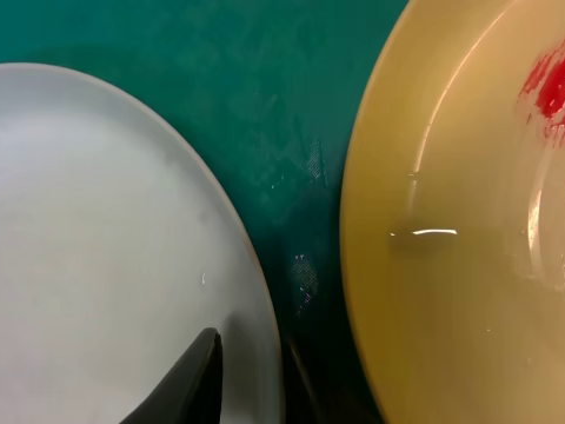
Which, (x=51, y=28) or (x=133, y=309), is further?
(x=51, y=28)

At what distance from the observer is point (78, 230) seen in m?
0.114

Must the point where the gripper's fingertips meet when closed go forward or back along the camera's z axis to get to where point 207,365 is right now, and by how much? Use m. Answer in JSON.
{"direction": "back", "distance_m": 0.018}

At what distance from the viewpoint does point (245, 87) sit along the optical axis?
0.117 meters

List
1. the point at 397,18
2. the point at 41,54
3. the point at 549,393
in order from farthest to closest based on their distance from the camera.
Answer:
the point at 41,54 → the point at 397,18 → the point at 549,393

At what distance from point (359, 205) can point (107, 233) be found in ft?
0.244

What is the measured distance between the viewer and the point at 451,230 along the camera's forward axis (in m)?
0.098

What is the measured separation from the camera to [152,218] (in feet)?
0.363

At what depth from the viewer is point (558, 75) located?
0.097 metres

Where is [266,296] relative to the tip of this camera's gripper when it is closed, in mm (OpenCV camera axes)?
(4, -12, 8)

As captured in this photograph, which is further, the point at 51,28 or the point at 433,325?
the point at 51,28

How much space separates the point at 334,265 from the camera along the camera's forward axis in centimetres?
10.7

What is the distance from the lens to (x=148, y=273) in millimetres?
108

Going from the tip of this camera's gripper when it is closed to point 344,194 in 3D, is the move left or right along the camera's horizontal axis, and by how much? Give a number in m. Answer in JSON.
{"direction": "right", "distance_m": 0.024}

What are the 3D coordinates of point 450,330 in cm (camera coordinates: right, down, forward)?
(4.0, 2.9, 9.6)

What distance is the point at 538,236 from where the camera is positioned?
95 millimetres

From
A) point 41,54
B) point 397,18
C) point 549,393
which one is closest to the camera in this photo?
point 549,393

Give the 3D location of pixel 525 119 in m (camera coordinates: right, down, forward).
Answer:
(0.059, -0.023, 0.098)

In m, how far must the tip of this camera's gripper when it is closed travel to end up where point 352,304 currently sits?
0.029

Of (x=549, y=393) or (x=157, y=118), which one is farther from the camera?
(x=157, y=118)

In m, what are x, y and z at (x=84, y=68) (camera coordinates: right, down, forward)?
(-0.070, -0.051, 0.129)

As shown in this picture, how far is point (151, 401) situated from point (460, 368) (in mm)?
73

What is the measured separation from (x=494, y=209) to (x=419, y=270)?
2.3 cm

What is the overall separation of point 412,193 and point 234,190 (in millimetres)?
49

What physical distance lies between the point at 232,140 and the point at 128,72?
0.046 meters

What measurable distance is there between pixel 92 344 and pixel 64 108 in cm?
7.5

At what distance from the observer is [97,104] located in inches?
4.61
